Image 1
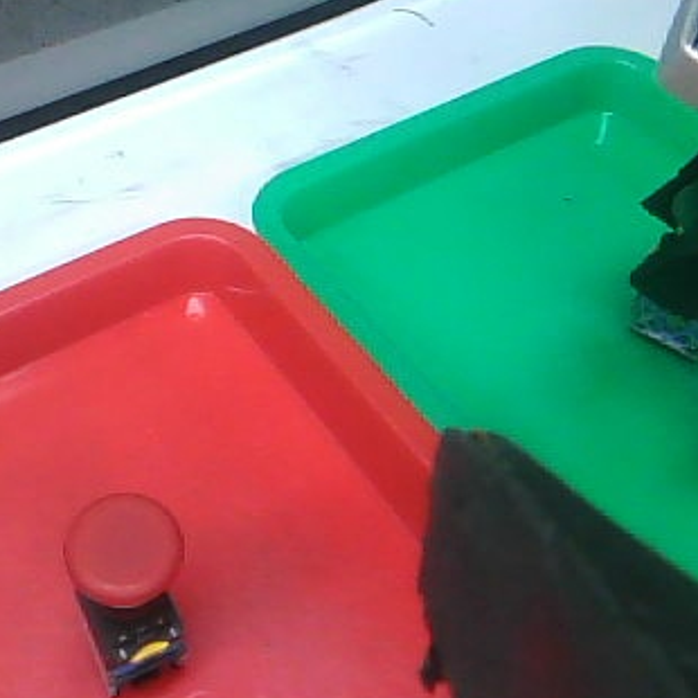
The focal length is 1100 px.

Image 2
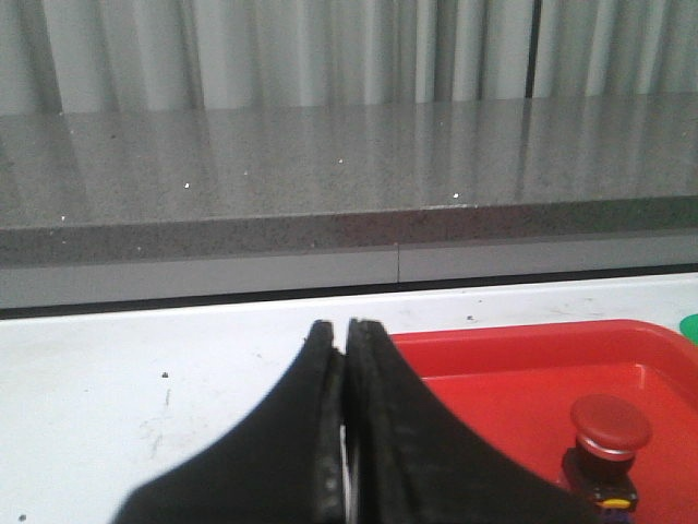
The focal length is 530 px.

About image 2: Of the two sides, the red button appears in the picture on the right.
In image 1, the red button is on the left.
